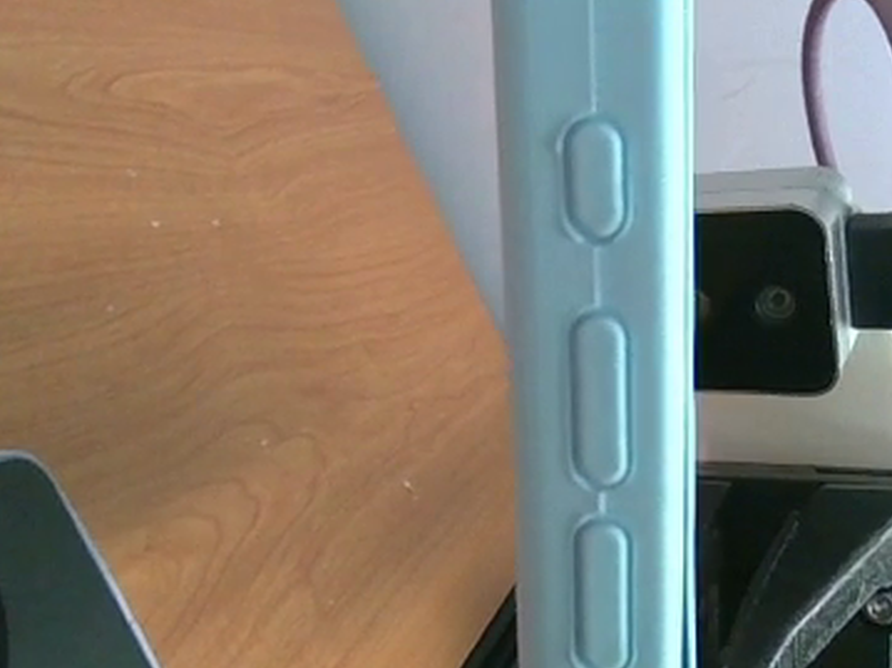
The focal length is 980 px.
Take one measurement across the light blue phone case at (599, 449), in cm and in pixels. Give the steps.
Physical size ≈ 1.2 cm
Opposite edges: (518, 449), (691, 449)
Apparent size = 691 - 518 = 173 px
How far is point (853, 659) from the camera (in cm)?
18.7
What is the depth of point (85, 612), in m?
0.298
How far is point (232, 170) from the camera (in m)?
0.482
